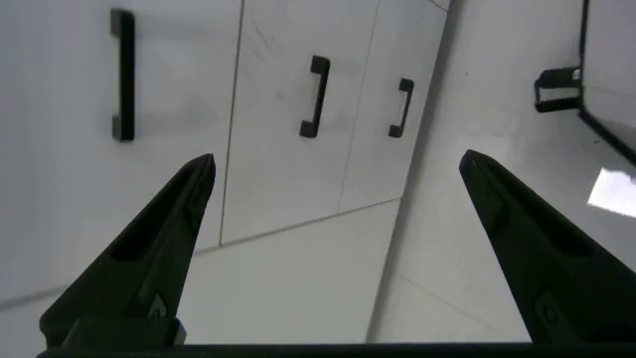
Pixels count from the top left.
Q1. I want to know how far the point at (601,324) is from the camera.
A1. approximately 6.7 cm

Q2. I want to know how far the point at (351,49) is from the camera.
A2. approximately 43.5 cm

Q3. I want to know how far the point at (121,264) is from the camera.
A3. approximately 7.6 cm

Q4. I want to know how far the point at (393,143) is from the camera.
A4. approximately 56.8 cm

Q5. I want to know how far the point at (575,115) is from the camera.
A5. approximately 57.1 cm

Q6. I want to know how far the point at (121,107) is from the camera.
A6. approximately 26.3 cm

